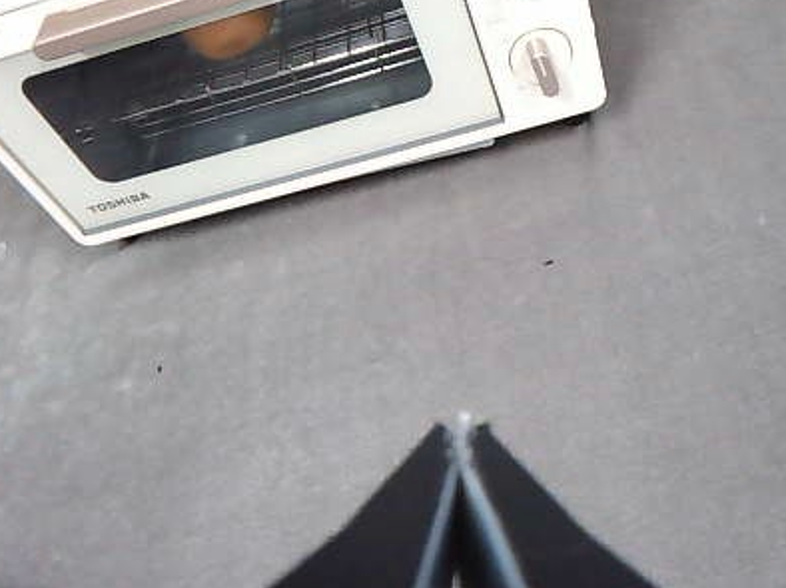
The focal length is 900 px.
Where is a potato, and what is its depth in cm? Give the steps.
Location: (228, 36)
Edges: (192, 49), (272, 25)
Span in the image = √((272 - 192)² + (49 - 25)²) = 84 px
Actual span ≈ 4.7 cm
Distance from the camera = focal length × actual span / span in the image = 900 × 4.7 / 84 = 50.4 cm
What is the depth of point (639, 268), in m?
0.508
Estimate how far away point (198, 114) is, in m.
0.536
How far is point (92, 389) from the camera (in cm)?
55.3
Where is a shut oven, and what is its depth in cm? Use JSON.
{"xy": [270, 52], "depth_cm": 50.7}
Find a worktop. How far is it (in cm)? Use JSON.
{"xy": [771, 292], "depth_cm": 47.7}
